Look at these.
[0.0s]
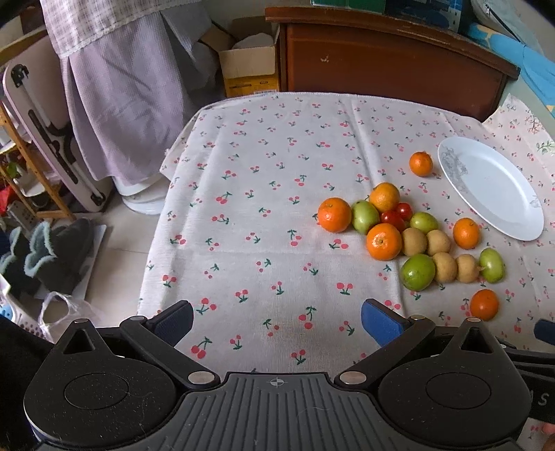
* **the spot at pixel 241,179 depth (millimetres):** 283
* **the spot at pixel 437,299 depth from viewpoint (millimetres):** 194
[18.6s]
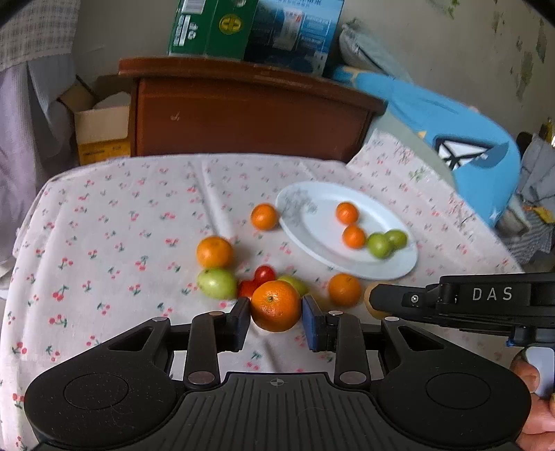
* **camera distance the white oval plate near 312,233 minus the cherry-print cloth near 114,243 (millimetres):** 81
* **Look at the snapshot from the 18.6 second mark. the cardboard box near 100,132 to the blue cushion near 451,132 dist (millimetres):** 643
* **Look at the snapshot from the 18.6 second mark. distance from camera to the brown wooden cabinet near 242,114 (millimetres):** 382
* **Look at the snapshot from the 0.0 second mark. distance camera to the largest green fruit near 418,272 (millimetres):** 187
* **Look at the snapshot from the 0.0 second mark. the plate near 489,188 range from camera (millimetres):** 269
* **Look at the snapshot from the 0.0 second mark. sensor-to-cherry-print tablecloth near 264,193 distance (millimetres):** 270
